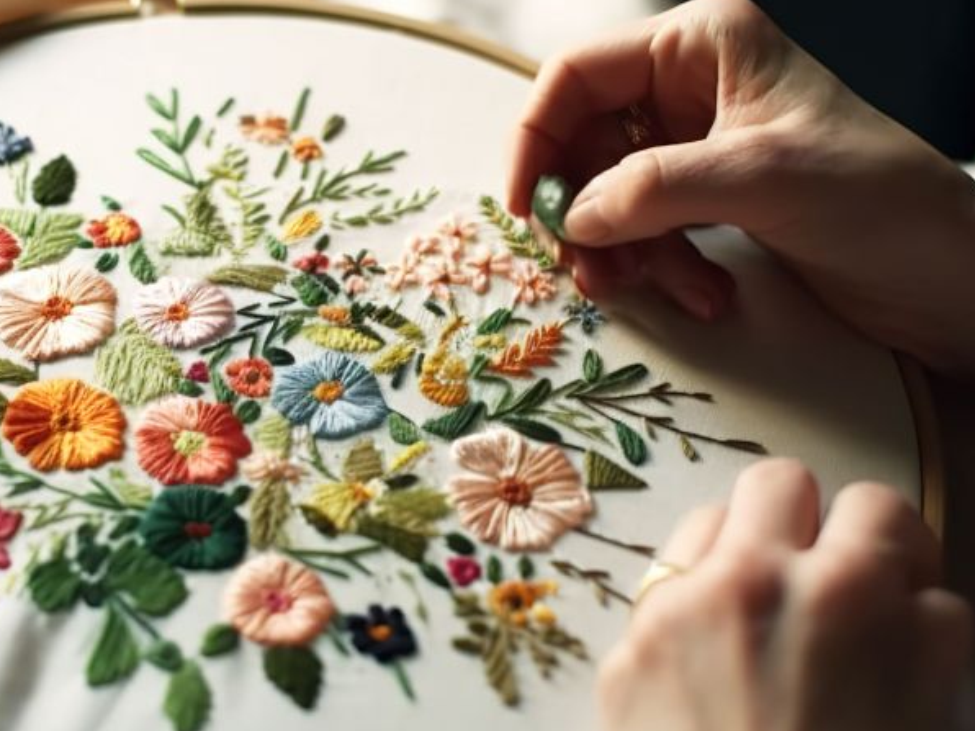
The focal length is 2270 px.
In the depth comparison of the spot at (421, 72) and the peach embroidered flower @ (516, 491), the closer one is the peach embroidered flower @ (516, 491).
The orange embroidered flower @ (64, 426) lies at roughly 18.4 inches from the camera.
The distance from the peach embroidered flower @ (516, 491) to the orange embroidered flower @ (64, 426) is 3.7 inches.
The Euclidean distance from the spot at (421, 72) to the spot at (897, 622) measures 7.4 inches.
